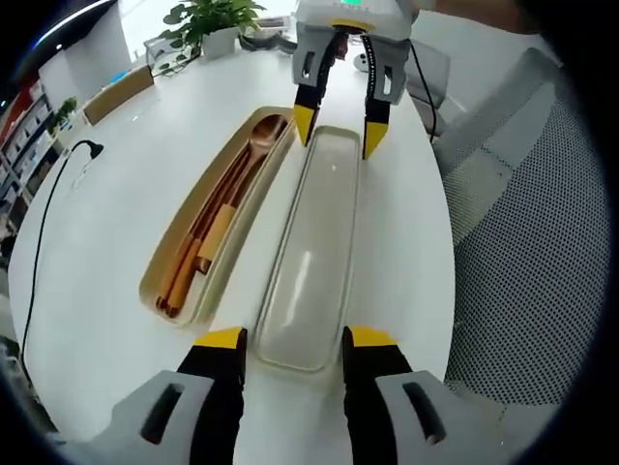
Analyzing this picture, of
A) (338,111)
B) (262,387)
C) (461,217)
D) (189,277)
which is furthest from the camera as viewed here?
(338,111)

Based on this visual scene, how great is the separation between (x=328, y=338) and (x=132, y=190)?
25.7 cm

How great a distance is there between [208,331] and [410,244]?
167mm

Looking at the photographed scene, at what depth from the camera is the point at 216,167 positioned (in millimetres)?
161

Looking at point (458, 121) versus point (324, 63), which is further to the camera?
point (458, 121)

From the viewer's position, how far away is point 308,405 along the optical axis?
96 mm

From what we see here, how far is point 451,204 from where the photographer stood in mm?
198

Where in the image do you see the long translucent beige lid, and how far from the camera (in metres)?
(309, 257), 0.145 metres

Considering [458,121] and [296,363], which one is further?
[458,121]

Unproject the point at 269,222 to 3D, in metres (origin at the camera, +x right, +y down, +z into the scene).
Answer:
(-0.025, -0.009, 0.158)

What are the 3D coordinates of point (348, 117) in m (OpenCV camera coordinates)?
(0.064, -0.159, 0.242)

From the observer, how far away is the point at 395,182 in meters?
0.184

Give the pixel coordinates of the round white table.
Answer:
(106, 223)

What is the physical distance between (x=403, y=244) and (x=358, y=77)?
41.3 centimetres

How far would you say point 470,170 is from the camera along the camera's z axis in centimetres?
17.6

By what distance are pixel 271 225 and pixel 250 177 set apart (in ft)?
0.158

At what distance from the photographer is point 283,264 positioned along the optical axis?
14.2 centimetres

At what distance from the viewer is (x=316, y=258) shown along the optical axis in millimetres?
145

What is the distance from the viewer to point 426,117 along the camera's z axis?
0.997m
